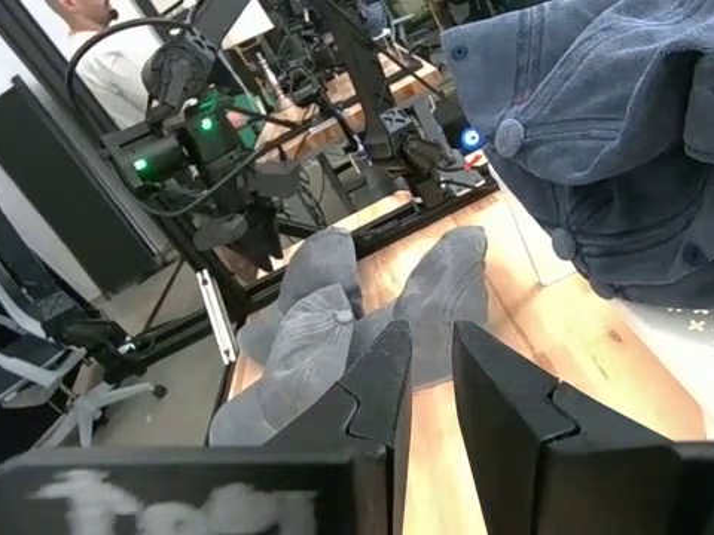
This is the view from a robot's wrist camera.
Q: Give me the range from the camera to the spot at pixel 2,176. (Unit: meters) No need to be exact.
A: 4.11 m
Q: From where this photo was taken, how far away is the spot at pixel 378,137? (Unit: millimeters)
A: 699 mm
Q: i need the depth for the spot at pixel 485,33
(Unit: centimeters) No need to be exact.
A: 24 cm
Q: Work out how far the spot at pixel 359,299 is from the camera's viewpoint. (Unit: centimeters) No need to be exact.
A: 60 cm
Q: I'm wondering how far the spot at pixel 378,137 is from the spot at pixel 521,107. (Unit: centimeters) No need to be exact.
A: 49 cm
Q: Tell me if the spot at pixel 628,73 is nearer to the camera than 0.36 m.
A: yes
